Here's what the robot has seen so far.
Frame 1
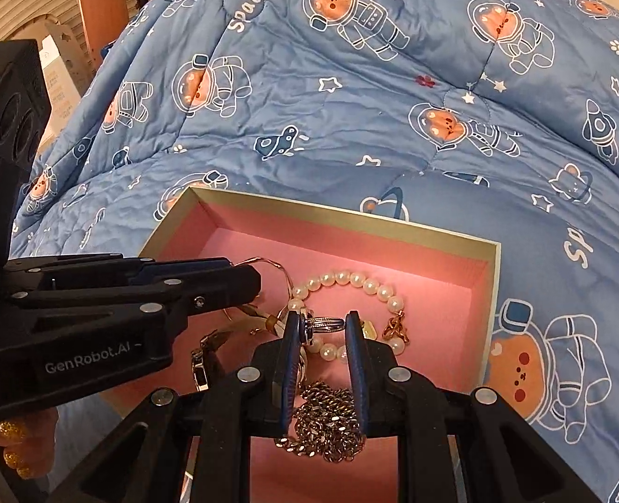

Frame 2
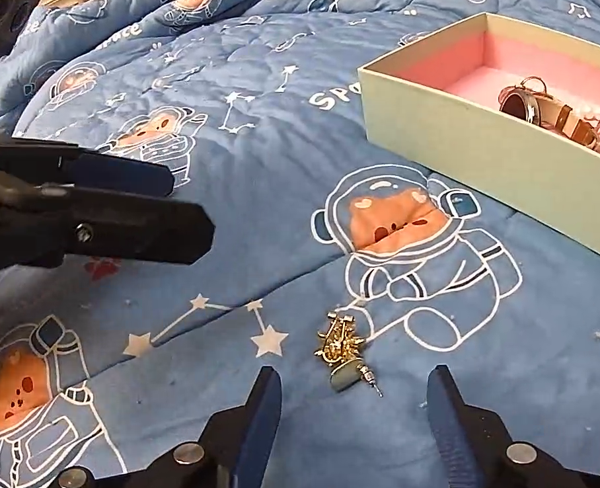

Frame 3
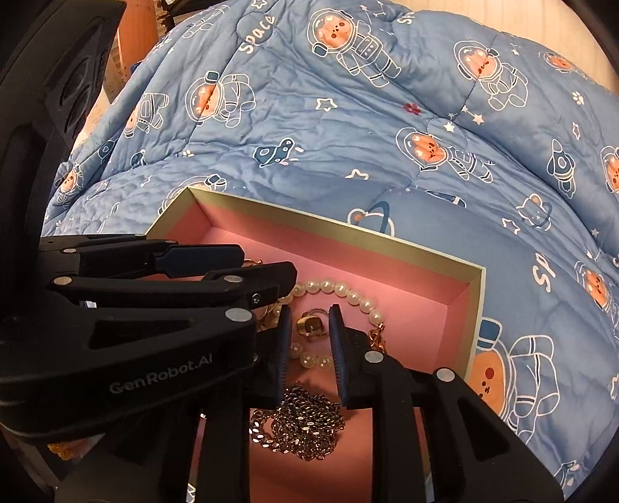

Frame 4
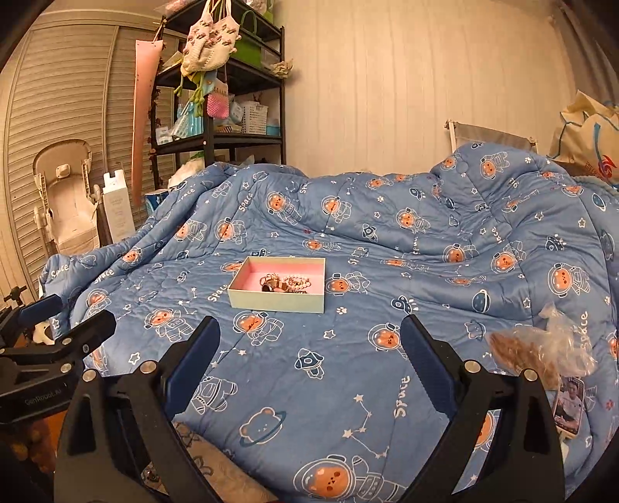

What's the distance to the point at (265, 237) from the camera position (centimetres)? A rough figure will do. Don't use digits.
seventy-seven centimetres
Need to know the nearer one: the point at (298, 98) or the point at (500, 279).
the point at (500, 279)
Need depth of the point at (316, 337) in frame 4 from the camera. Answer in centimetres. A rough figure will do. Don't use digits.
forty centimetres
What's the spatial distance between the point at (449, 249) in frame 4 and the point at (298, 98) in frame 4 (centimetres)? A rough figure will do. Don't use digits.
one hundred forty-six centimetres
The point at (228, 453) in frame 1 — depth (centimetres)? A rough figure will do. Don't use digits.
five centimetres
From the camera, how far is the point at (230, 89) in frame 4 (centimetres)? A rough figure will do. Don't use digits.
one hundred thirty-nine centimetres
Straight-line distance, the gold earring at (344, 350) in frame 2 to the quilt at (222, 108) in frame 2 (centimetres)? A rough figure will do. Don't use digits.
twenty-two centimetres
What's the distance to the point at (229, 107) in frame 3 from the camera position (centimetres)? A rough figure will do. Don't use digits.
twenty-six centimetres
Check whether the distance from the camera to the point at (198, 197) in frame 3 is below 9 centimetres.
no
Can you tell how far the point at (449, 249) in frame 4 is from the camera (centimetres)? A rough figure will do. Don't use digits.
sixty-one centimetres
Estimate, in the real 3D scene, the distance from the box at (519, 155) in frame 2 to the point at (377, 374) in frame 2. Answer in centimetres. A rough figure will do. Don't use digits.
eleven centimetres
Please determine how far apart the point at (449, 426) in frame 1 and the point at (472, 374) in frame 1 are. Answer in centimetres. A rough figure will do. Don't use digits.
five centimetres
